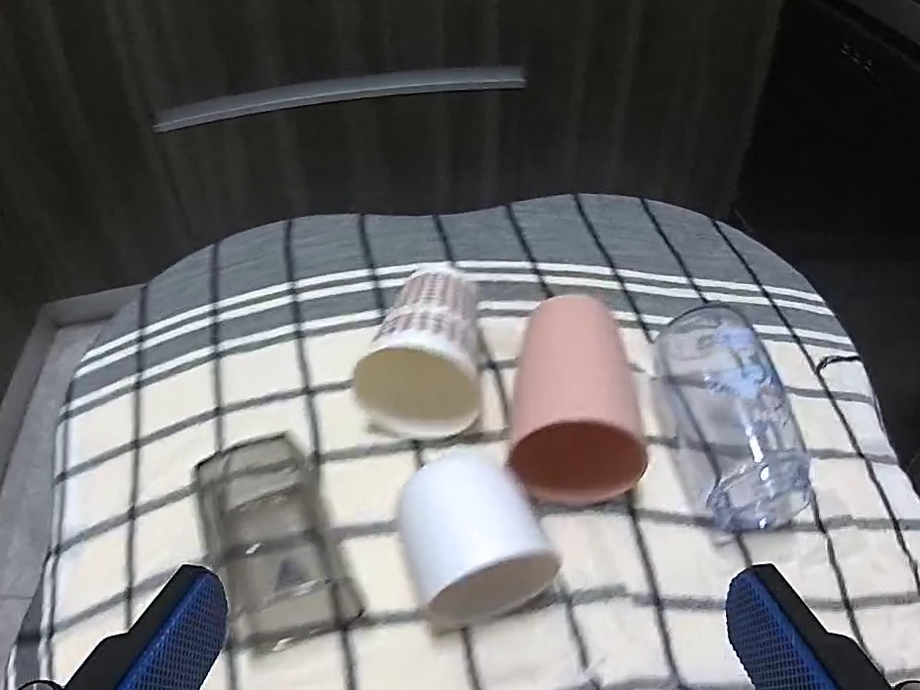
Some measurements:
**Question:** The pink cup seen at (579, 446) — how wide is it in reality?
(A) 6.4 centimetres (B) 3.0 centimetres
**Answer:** (A)

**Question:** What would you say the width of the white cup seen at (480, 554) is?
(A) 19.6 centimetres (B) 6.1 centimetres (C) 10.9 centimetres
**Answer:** (B)

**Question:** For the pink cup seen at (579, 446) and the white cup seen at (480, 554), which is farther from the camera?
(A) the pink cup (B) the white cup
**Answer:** (A)

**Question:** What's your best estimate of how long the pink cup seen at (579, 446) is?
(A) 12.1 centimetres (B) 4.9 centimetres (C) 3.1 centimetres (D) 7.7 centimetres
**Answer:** (A)

